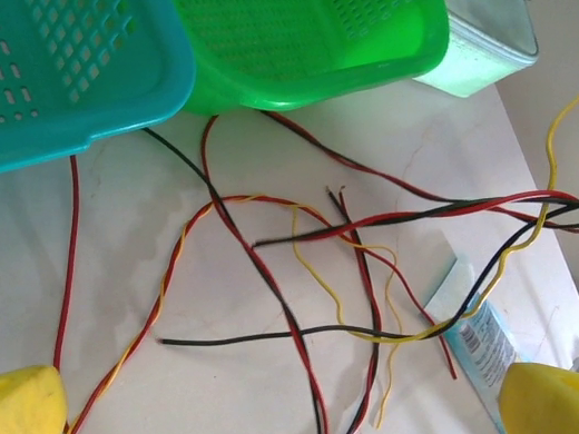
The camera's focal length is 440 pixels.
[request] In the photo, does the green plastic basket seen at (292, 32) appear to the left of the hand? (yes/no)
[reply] No
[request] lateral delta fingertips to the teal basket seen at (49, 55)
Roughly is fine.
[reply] Left: 14 cm
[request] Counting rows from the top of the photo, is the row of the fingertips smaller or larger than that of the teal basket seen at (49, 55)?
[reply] Larger
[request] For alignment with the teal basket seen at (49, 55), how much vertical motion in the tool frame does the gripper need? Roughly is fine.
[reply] Up: 5 cm
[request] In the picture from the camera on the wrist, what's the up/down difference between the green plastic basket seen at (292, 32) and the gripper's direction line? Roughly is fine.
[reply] Up: 6 cm
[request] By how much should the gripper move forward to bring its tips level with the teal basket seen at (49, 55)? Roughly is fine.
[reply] 21 cm
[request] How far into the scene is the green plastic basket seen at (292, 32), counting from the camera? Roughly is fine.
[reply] 39 cm
